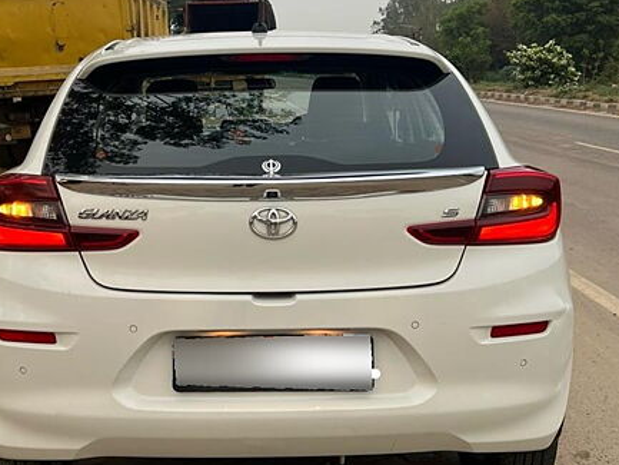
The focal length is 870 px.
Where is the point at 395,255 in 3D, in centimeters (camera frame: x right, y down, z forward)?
(24, 6, 250)

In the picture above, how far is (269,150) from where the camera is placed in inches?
103

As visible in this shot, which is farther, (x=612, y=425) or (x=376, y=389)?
(x=612, y=425)

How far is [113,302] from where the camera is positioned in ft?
7.91

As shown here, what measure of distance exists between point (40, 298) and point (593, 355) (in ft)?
10.1

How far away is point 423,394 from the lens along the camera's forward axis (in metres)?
2.50

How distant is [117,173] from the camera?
8.21 ft

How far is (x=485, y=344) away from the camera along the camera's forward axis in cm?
253

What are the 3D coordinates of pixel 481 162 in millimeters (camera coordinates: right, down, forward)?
(517, -212, 2659)

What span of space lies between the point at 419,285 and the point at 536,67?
3709 cm

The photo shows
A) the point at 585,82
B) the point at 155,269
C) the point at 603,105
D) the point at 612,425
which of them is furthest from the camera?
the point at 585,82

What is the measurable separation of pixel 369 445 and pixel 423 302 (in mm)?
440

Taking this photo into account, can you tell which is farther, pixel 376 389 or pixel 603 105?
pixel 603 105

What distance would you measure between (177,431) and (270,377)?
0.98 feet

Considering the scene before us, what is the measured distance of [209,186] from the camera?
8.04ft

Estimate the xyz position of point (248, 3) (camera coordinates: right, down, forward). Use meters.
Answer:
(-1.36, -5.07, 19.05)

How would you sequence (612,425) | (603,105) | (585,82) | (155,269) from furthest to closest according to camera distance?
1. (585,82)
2. (603,105)
3. (612,425)
4. (155,269)

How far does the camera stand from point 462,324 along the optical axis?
2.50 metres

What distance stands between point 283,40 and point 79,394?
54.4 inches

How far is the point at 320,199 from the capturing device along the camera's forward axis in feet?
8.11

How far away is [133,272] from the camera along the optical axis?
244 centimetres

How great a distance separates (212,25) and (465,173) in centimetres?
1723
